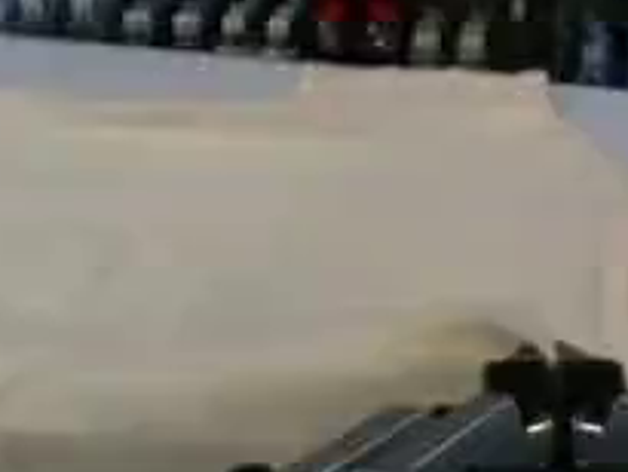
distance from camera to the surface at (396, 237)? approx. 524 millimeters
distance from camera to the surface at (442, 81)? approx. 724 millimeters
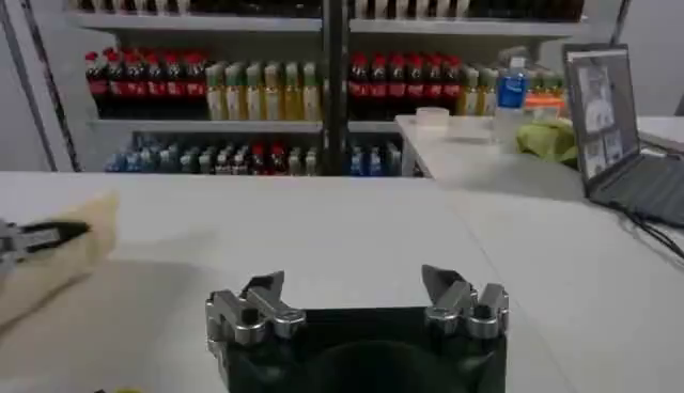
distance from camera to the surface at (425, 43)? approx. 1531 millimeters
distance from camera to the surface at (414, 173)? approx. 1264 millimeters
